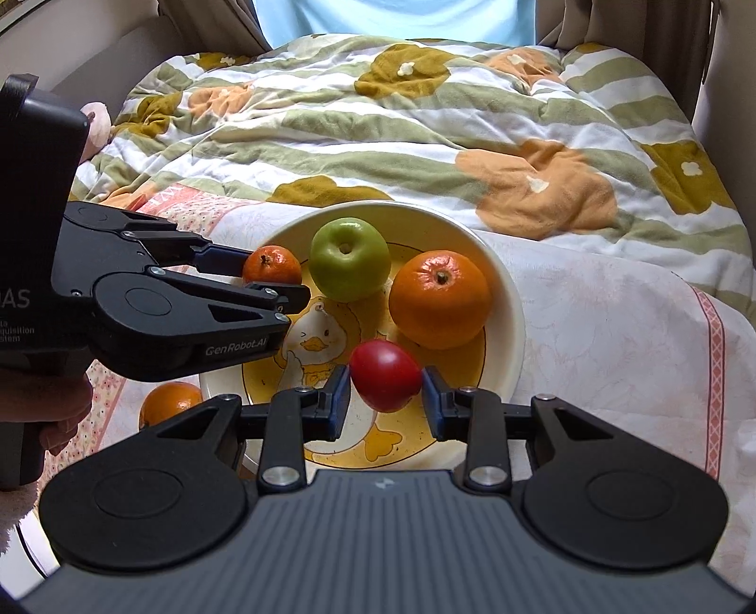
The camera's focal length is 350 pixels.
Prompt: camera to the green apple near (350, 260) distance pls
Response: 20.5 cm.

Prompt: In the actual world, the green apple near (350, 260) is how far from the small red fruit near (387, 378)?
Response: 9.1 cm.

Prompt: gripper aperture needed for the green apple near (350, 260)?
Response: 5.0 cm.

Prompt: distance from camera to the orange near (439, 297)?
Response: 18.2 cm.

Prompt: depth from camera for the bowl near (373, 440)
Response: 18.7 cm.

